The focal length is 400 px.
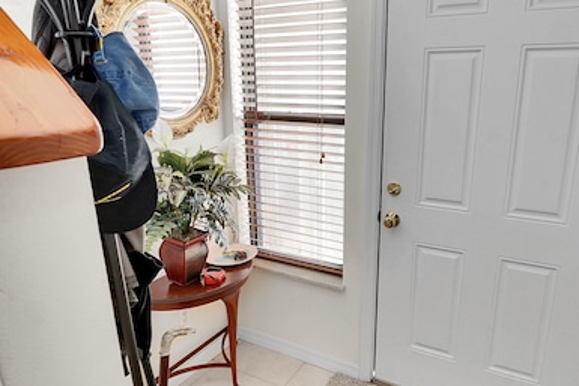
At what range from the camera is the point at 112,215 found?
690 mm

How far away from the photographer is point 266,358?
7.46 feet

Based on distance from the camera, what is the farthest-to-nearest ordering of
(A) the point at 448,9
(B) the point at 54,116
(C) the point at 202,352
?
(C) the point at 202,352, (A) the point at 448,9, (B) the point at 54,116

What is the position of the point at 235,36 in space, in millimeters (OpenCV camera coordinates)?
(-258, -788, 2055)

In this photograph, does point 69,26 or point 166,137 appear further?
point 166,137

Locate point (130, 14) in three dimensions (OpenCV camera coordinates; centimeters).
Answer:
(-62, -71, 168)

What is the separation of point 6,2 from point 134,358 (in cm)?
123

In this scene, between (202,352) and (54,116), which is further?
(202,352)

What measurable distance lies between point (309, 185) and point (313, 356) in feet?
3.08

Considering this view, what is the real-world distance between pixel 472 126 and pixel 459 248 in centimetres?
51

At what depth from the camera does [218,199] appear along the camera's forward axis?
5.33 feet

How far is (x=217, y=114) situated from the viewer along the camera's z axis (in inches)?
82.4

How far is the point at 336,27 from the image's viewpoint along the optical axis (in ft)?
5.77

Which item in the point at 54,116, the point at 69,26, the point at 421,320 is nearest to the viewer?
the point at 54,116

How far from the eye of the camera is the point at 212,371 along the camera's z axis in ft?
7.28

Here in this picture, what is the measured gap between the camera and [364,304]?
1.91 metres

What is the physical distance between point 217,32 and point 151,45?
337 millimetres

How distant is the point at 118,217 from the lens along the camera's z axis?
70cm

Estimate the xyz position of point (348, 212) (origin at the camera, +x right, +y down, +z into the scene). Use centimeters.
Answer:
(29, 9, 188)

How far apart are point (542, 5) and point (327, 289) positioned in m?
1.52

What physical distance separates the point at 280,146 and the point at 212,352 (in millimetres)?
1210

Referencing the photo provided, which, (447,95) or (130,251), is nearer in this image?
(130,251)

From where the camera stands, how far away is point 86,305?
1.58 feet
